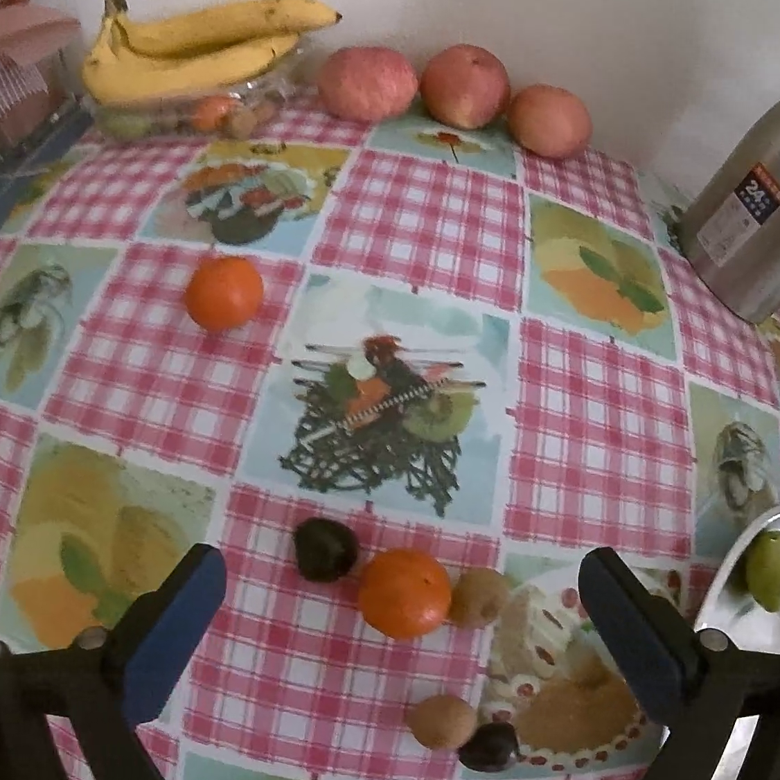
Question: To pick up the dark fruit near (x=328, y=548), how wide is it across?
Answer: Approx. 24 mm.

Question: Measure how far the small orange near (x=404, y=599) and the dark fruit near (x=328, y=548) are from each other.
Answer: Approx. 35 mm.

